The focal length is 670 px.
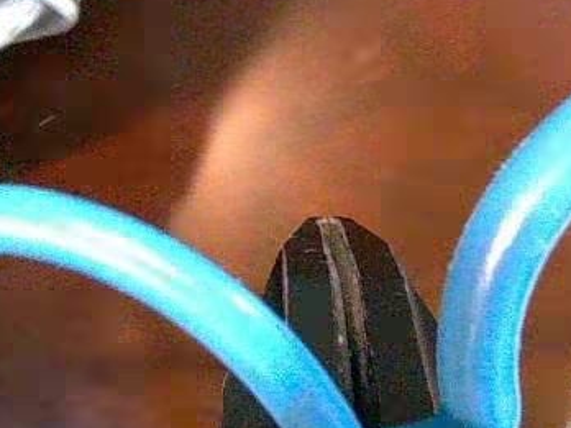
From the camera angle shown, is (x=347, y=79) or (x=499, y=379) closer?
(x=499, y=379)

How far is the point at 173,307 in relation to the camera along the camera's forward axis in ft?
0.22

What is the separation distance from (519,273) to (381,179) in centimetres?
9.6

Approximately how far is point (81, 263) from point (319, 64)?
103 millimetres

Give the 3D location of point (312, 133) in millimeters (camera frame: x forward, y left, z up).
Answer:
(155, -6, 19)

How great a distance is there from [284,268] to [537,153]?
3.8cm

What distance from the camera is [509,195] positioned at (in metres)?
0.06

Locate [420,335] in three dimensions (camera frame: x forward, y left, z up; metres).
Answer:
(0.076, -0.015, -0.013)

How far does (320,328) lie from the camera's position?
76mm

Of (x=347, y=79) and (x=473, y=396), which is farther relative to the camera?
(x=347, y=79)

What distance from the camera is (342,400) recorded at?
6.6 centimetres

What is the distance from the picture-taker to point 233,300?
6.8 cm

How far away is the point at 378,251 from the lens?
92mm

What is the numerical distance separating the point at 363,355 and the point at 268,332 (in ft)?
0.04

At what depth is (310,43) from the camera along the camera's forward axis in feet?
0.51

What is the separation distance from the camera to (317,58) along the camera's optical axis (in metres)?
0.16

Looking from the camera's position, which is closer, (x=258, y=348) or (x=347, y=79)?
(x=258, y=348)
